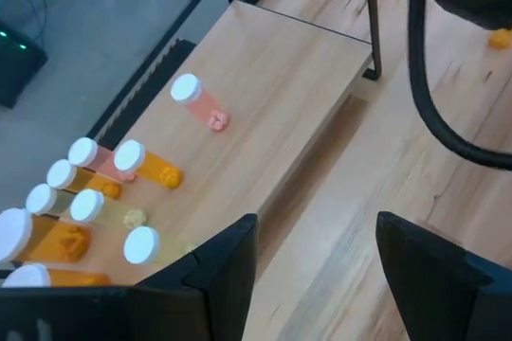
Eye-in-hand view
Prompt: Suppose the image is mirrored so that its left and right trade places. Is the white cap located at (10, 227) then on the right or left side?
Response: right

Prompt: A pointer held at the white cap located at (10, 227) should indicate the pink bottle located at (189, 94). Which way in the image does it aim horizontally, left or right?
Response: right

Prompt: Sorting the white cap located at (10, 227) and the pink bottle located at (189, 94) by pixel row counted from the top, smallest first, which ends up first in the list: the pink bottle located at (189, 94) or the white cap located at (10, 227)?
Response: the pink bottle

